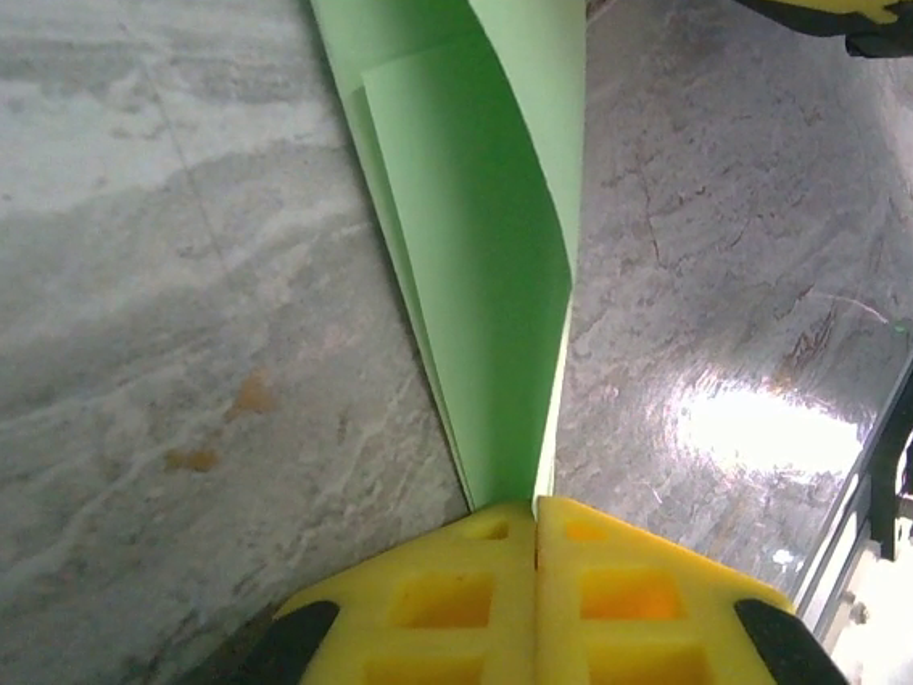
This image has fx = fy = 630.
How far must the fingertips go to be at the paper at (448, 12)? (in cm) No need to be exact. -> I estimate 7 centimetres.
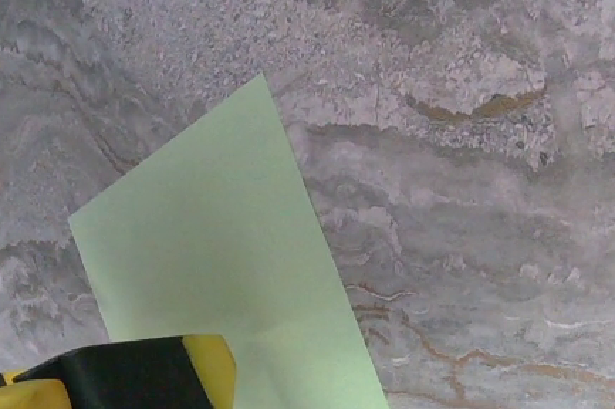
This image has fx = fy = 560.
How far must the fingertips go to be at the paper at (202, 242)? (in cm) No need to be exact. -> I estimate 16 centimetres.
